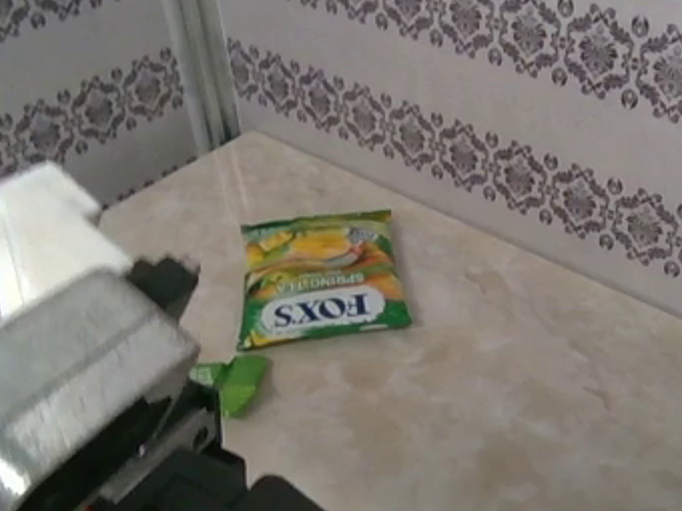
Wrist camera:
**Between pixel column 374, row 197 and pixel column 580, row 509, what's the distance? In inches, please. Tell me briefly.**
roughly 15.4 inches

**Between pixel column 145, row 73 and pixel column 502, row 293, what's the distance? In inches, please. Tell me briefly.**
roughly 17.8 inches

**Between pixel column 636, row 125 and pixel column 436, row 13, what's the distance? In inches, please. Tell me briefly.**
roughly 7.6 inches

